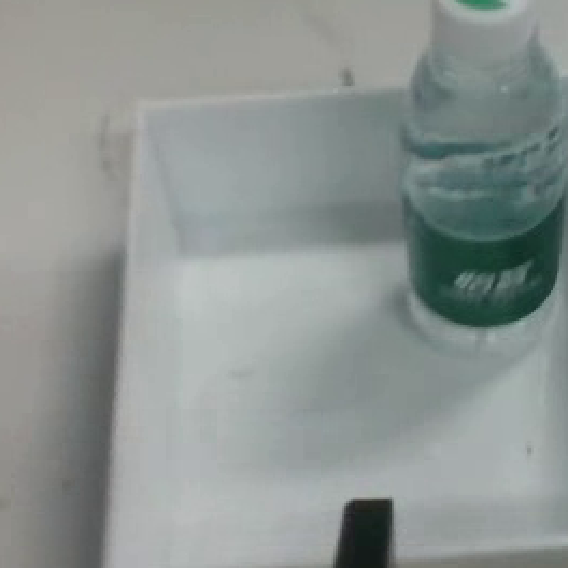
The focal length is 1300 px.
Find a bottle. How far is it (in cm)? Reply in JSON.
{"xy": [485, 181], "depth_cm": 44.0}
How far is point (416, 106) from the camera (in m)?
0.438
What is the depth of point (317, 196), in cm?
57.0
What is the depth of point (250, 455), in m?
0.510
